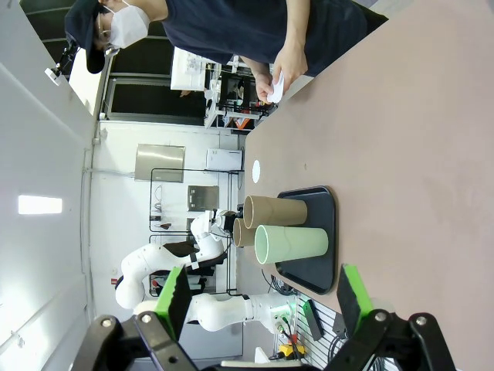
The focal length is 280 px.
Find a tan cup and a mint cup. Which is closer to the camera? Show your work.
Tan cup: at (261, 210), depth: about 68.1 cm
Mint cup: at (279, 243), depth: about 58.2 cm
Comparison: 58.2 < 68.1
Answer: mint cup
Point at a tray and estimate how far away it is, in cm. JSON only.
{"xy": [314, 273], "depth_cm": 68.4}
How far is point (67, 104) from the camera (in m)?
3.053
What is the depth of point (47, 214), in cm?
271.9
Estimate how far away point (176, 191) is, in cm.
447.4
